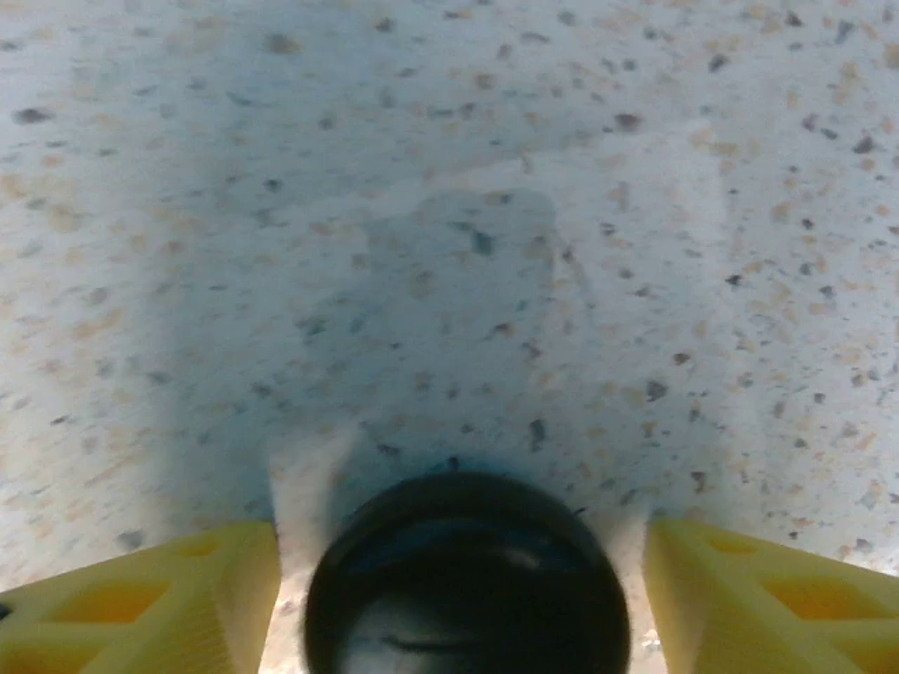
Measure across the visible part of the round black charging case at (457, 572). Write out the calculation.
Physical span ≈ 4.3 cm
Edge pixels: (315, 572), (614, 572)
Span in the image = 614 - 315 = 299 px
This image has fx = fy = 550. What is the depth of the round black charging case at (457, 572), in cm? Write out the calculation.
Depth = focal length * physical span / span in the image = 550 * 4.3 / 299 = 7.9 cm
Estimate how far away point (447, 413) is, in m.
0.09
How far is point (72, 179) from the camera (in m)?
0.08
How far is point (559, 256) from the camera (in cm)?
8.6
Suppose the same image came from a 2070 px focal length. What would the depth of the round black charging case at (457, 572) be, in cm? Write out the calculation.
Depth = focal length * physical span / span in the image = 2070 * 4.3 / 299 = 29.8 cm
